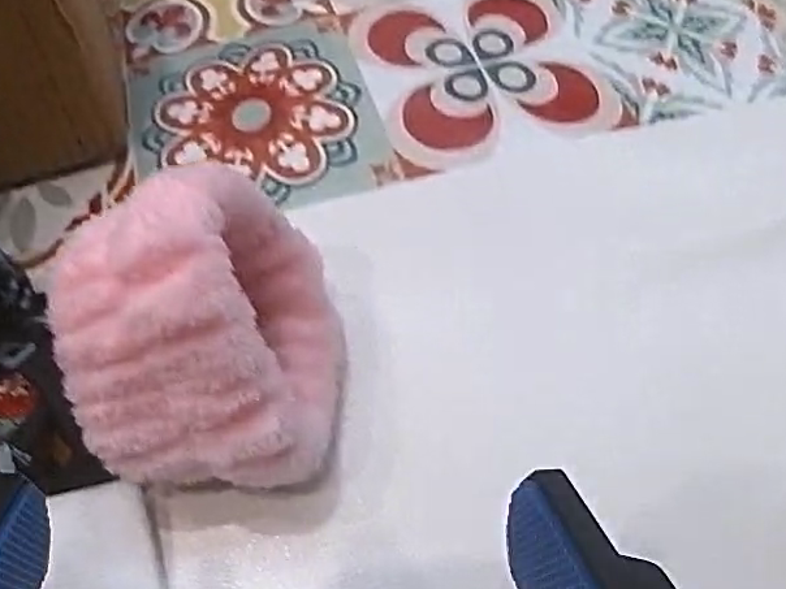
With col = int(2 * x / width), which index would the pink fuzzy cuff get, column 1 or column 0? column 0
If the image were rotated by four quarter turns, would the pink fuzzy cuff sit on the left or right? left
